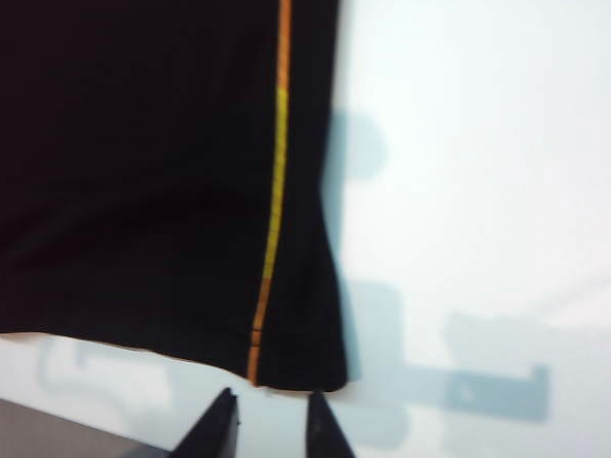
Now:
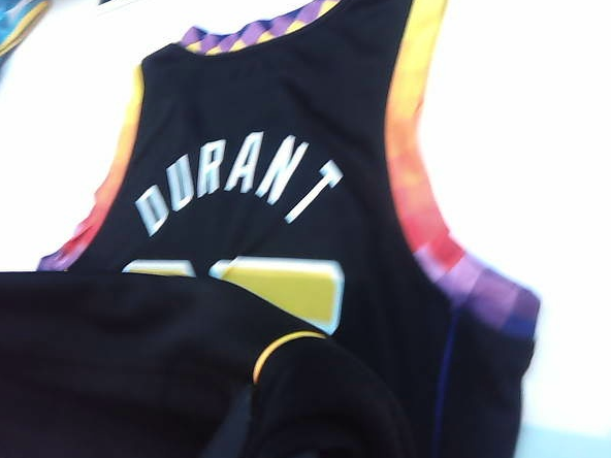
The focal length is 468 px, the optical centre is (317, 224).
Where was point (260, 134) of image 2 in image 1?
out of view
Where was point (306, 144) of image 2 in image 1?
out of view
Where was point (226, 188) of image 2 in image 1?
out of view
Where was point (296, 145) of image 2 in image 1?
out of view
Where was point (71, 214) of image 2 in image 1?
out of view
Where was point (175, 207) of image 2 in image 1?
out of view
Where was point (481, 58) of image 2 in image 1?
out of view
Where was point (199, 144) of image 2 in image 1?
out of view
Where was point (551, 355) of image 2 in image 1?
out of view
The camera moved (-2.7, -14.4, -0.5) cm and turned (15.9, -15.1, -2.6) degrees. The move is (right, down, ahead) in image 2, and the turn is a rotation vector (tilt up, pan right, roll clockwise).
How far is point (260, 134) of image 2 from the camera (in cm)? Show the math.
In image 1: out of view, so can't triangulate
Depth by eye ≈ 34.5 cm
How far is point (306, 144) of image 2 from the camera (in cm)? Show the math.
In image 1: out of view, so can't triangulate
Depth by eye ≈ 31.8 cm
